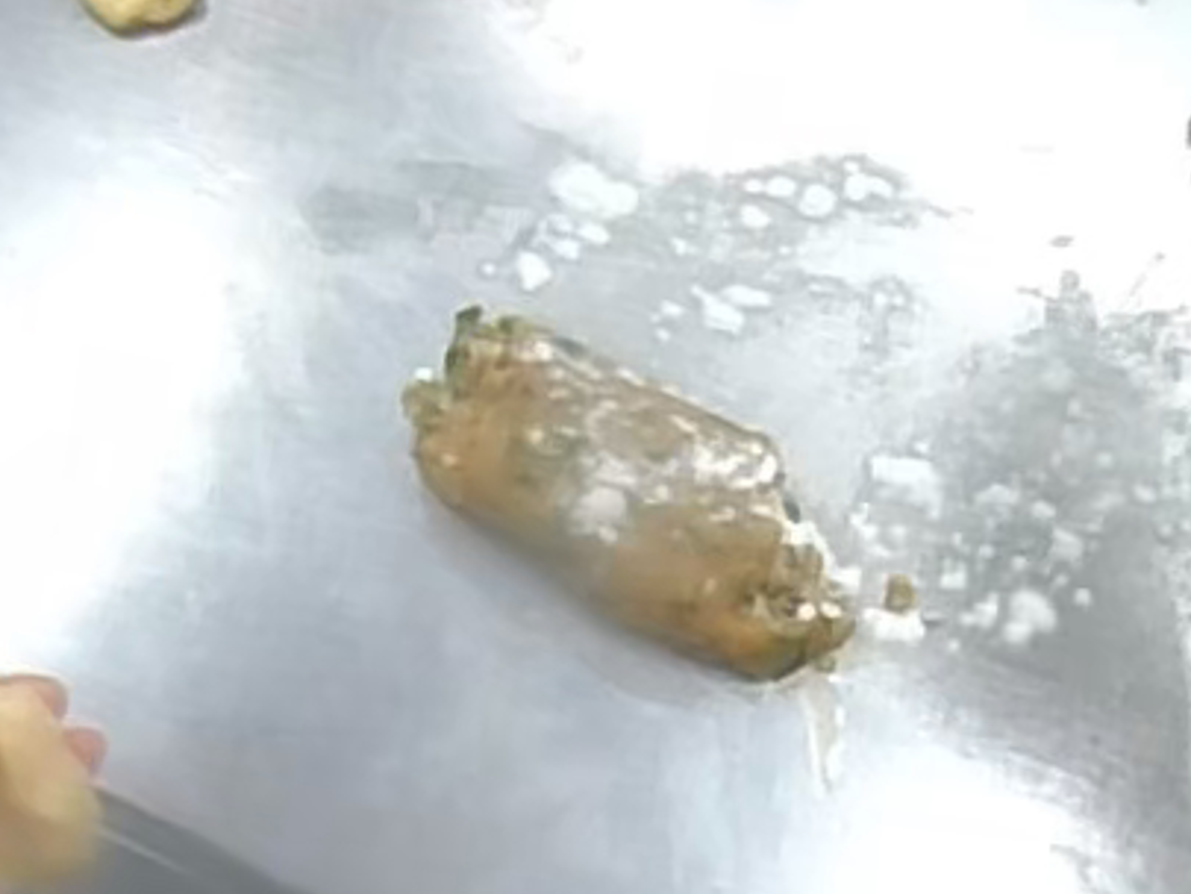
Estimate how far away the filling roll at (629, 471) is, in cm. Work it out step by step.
Edge pixels: (404, 392), (855, 616)
Real span ~ 12.9 cm
Apparent span = sqrt((855 - 404)**2 + (616 - 392)**2) = 504 px
Focal length ~ 1710 px
Depth = focal length * real span / apparent span = 1710 * 12.9 / 504 = 43.8 cm
